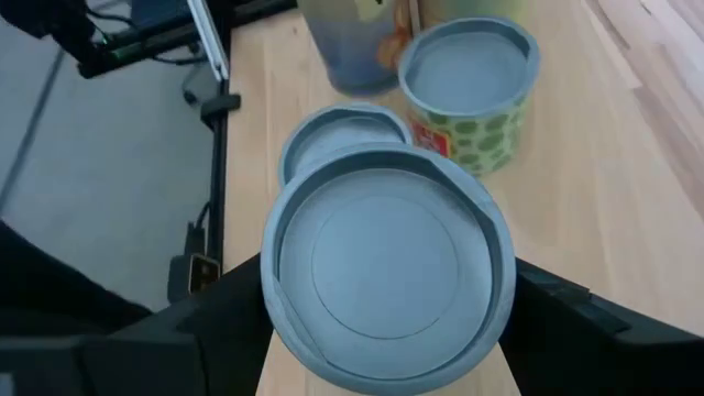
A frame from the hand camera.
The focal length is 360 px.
Seen from the camera, pixel (432, 73) lies at a depth of 18 cm.
Seen from the camera, pixel (175, 81) lies at a depth of 186 cm.
Seen from the camera, pixel (677, 209) lies at a depth of 31 cm.
Seen from the camera, pixel (337, 180) lies at a depth of 10 cm.
Seen from the camera, pixel (70, 26) lies at a depth of 54 cm.
